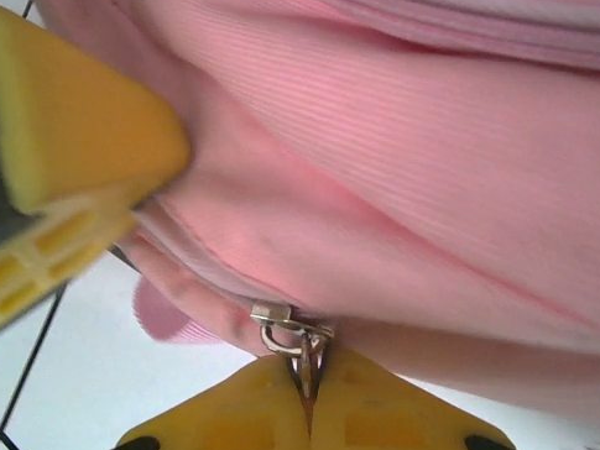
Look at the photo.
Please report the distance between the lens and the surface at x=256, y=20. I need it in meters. 0.092 m
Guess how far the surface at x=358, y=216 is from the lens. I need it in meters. 0.091 m
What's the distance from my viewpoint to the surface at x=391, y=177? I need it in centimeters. 8.3 cm
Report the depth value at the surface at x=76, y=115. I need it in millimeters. 77 mm
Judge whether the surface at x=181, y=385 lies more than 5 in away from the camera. yep
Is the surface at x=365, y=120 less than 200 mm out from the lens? yep
